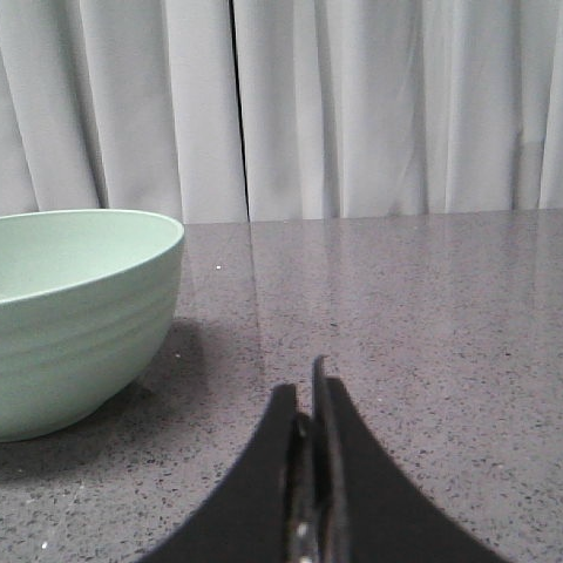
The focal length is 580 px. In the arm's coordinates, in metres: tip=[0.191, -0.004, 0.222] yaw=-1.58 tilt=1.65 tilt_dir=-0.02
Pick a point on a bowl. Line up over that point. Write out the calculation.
Bowl: pixel (51, 305)
Where the gripper would land: below the picture
Error right in the picture ≈ -0.113 m
Error up in the picture ≈ 0.134 m
Picture right, in the arm's axes = (cos(yaw), sin(yaw)) = (cos(-1.58), sin(-1.58)) = (-0.009, -1.000)
Picture up, in the arm's axes = (-sin(yaw), cos(yaw)) = (1.000, -0.009)
Move = error right × picture right + error up × picture up = -0.113 × (-0.009, -1.000) + 0.134 × (1.000, -0.009) = (0.135, 0.112) m
Goal = tip + move = (0.191, -0.004) + (0.135, 0.112) = (0.326, 0.108) m
Distance to move = √(0.135² + 0.112²) = 0.175 m
Lined up already (within 0.02 m)? 0.175 ≥ 0.02, so no
